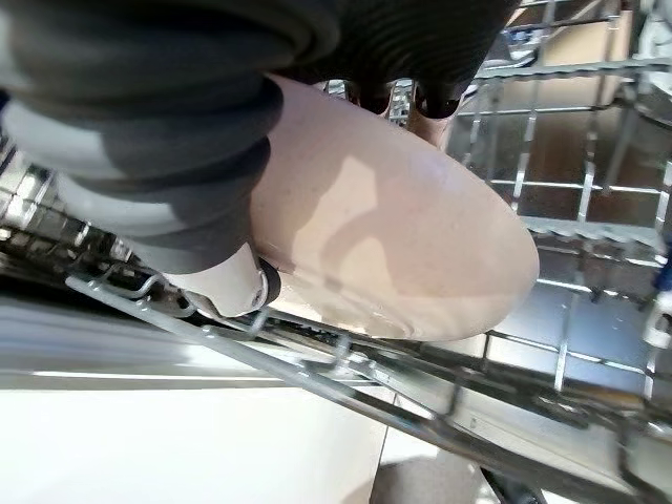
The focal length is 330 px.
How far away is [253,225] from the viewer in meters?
0.086

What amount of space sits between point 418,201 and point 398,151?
0.013 m

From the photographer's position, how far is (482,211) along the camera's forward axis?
90 millimetres

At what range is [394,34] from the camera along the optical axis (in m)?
0.067

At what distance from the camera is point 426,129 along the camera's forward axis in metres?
0.119

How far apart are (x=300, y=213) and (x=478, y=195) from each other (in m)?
0.048

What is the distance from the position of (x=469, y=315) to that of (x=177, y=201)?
0.305 feet

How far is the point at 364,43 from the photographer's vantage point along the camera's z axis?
7.1cm

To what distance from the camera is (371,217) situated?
80mm

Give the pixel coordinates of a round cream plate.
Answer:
(421, 242)

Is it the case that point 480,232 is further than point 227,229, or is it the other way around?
point 480,232

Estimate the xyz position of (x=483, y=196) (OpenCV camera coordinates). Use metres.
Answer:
(0.045, -0.019, 0.091)

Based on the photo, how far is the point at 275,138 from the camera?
7.7cm

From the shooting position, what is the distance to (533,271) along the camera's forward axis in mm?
114

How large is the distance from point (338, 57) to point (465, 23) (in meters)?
0.027

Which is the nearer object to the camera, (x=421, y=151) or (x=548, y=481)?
(x=421, y=151)

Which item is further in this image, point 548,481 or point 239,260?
point 548,481

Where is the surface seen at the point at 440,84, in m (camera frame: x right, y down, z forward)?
(0.032, -0.048, 0.088)
